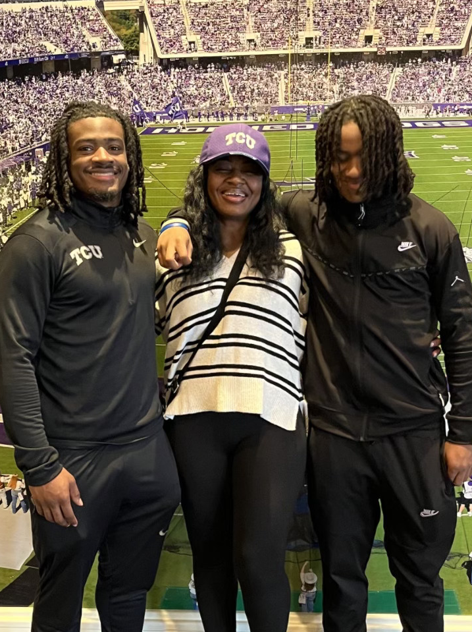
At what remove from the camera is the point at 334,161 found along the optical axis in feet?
6.43

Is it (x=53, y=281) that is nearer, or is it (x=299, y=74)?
(x=53, y=281)

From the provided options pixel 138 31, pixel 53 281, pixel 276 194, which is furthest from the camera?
pixel 138 31

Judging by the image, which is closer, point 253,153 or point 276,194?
point 253,153

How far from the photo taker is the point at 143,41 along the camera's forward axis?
2.66m

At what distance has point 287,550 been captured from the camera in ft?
8.31

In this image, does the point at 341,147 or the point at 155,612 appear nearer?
the point at 341,147

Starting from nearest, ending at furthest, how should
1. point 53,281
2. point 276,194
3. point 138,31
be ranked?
1. point 53,281
2. point 276,194
3. point 138,31

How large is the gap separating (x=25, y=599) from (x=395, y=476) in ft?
4.42

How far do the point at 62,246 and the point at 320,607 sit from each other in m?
1.49

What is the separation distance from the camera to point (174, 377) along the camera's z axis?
6.58 ft

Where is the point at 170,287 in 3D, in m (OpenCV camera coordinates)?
(-0.16, -0.07, 1.99)

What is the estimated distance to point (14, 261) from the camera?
70.8 inches

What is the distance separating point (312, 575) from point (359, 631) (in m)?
0.37

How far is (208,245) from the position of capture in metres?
1.92

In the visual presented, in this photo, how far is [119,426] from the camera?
6.31 feet

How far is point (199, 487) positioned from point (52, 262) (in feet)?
2.22

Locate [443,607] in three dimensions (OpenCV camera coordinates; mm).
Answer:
(596, 838, 2274)

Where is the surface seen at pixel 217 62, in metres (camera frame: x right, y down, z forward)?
(-0.06, -0.80, 2.63)

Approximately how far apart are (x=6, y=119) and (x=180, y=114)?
56 cm

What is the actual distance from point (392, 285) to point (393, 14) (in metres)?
1.05

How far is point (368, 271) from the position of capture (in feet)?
6.41

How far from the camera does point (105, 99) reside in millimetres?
2623
